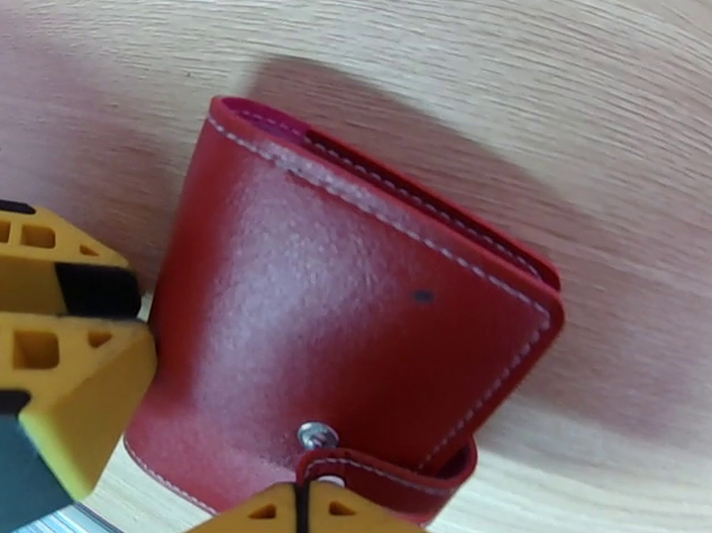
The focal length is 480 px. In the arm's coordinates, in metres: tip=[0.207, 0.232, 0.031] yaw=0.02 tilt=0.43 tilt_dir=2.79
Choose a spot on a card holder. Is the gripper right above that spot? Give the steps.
Card holder: pixel (330, 295)
Where the gripper would land: (346, 436)
Gap right in the image ≈ 0.002 m
Gap up in the image ≈ 0.046 m
Image right, in the arm's axes = (cos(yaw), sin(yaw)) = (cos(0.02), sin(0.02)) = (1.000, 0.020)
Image up, in the arm's axes = (-sin(yaw), cos(yaw)) = (-0.020, 1.000)
Move = gap right * image right + gap up * image up = 0.002 * (1.000, 0.020) + 0.046 * (-0.020, 1.000) = (0.001, 0.046) m
Target = tip + move = (0.207, 0.232) + (0.001, 0.046) = (0.208, 0.278) m
Distance to move = sqrt(0.001^2 + 0.046^2) = 0.046 m
Lined up (within 0.02 m)? 0.046 >= 0.02, so no
